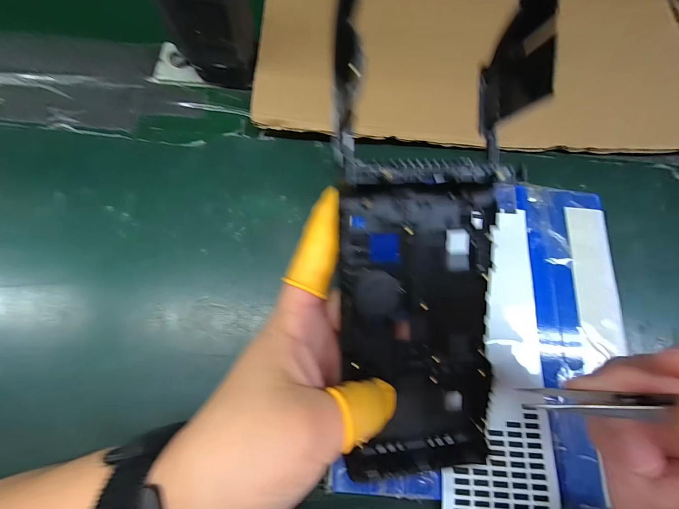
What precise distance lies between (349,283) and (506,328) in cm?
12.8

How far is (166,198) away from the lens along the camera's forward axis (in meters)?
0.219

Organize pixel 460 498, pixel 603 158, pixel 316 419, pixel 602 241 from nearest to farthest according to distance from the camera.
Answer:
pixel 316 419, pixel 460 498, pixel 602 241, pixel 603 158

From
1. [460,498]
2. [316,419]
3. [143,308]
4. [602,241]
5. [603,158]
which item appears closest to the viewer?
[316,419]

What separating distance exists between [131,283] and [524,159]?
1.018ft

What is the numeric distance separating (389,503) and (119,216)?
0.260 m

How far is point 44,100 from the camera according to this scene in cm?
23.9

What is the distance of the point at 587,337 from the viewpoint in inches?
7.75

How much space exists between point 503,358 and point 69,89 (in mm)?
389

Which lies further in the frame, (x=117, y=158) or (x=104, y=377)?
(x=117, y=158)

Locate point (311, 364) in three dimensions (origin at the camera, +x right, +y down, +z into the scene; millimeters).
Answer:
(-11, 45, 120)

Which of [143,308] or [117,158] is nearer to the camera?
[143,308]

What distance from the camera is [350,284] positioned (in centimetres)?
13.4

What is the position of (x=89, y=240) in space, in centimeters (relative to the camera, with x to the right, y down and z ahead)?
(-17.7, -1.0, 20.8)

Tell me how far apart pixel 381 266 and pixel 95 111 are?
26.9 centimetres

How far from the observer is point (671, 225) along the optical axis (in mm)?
231

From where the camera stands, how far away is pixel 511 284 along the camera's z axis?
0.660ft

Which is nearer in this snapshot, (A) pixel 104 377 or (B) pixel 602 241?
(A) pixel 104 377

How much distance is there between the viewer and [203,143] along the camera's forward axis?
232mm

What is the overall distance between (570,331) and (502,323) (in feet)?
0.154

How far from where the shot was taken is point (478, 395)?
15.0cm

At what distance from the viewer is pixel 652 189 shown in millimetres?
238

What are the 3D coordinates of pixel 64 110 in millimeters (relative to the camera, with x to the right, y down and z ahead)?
(-224, -117, 238)
